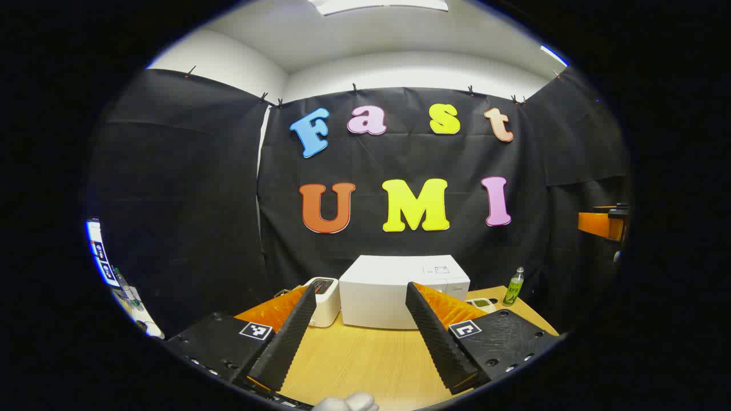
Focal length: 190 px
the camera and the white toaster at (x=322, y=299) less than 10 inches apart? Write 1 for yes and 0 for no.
0
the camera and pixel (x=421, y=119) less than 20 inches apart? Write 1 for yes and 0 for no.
0
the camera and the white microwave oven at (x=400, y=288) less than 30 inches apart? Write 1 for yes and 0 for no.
1
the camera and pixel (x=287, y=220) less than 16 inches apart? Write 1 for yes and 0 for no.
0
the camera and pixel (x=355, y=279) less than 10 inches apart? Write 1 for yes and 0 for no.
0
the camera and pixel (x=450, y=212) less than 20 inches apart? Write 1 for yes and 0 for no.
0
